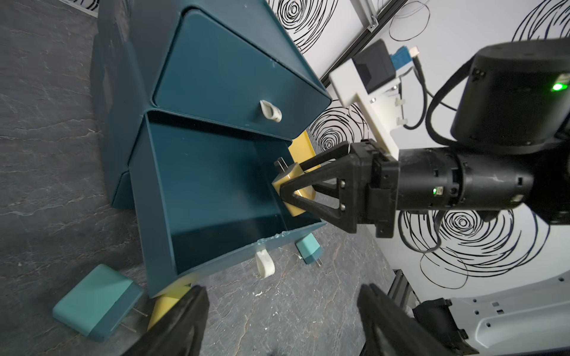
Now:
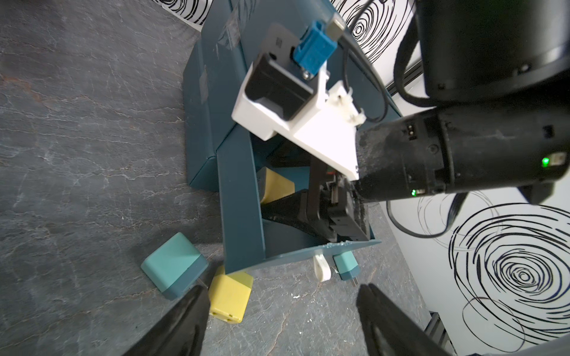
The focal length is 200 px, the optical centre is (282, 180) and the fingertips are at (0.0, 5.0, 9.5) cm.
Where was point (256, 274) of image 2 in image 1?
[210, 283]
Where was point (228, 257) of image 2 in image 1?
[150, 280]
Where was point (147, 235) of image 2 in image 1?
[59, 276]
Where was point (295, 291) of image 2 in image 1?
[257, 289]
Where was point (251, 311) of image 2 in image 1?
[208, 323]
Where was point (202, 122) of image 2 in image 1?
[111, 132]
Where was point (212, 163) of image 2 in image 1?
[127, 178]
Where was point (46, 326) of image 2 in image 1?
out of view
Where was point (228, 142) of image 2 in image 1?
[136, 154]
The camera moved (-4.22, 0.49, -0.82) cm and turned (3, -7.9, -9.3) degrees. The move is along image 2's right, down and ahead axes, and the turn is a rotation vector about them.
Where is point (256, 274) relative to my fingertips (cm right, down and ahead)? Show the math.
In image 1: (210, 283)
Lens distortion: small
With the camera's turn undone = (210, 283) rotated by (-3, 7.9, 9.3) degrees = (222, 281)
Shift in x = 222 − 256 = -34 px
Pixels from centre = 222 − 282 = -60 px
Depth = (focal length × move right − pixels from centre × move ahead) / shift = (200 × (-4.22) − (-60) × (-0.82)) / (-34) = (-844 − 49.2) / (-34) = -893.2 / (-34) = 26.3 cm
Right of the camera ≈ -3.5 cm
Down from the camera ≈ 11.6 cm
Offset = (right, down, depth) − fingertips = (-3.5, 11.6, 26.3) − (0.0, 5.0, 9.5) = (-3.5, 6.6, 16.8) cm
Between the fingers? no
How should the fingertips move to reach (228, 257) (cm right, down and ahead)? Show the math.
In image 1: (150, 280)
Lens distortion: small
With the camera's turn undone = (150, 280) rotated by (-3, 7.9, 9.3) degrees = (170, 265)
Shift in x = 170 − 228 = -58 px
Pixels from centre = 170 − 282 = -112 px
Depth = (focal length × move right − pixels from centre × move ahead) / shift = (200 × (-4.22) − (-112) × (-0.82)) / (-58) = (-844 − 91.84) / (-58) = -935.84 / (-58) = 16.1 cm
Right of the camera ≈ -4.4 cm
Down from the camera ≈ 5.9 cm
Offset = (right, down, depth) − fingertips = (-4.4, 5.9, 16.1) − (0.0, 5.0, 9.5) = (-4.4, 0.9, 6.6) cm
Between the fingers? no
